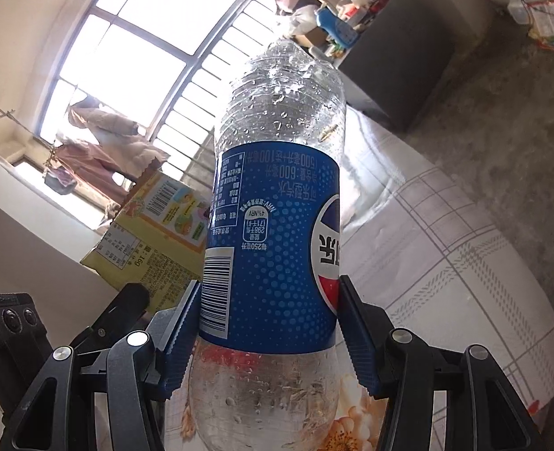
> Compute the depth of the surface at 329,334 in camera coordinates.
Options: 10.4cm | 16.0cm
10.4cm
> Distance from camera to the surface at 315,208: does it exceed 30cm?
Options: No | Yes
No
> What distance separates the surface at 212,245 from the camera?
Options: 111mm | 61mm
111mm
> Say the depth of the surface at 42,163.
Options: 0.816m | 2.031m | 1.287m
2.031m
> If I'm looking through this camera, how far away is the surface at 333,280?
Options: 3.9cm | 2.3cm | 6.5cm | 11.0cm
11.0cm
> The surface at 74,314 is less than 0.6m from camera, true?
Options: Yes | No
No
